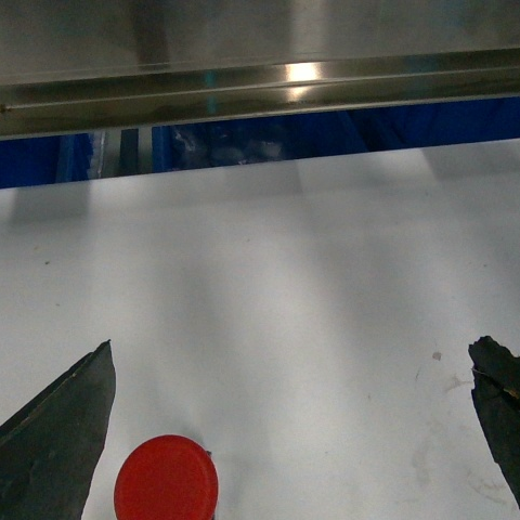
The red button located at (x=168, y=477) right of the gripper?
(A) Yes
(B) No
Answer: B
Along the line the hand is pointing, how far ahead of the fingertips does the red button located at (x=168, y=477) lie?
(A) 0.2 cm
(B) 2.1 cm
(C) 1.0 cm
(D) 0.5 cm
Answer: B
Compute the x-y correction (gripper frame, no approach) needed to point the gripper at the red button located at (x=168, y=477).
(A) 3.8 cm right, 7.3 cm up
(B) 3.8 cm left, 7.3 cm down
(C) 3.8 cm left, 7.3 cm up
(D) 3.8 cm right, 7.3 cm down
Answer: B
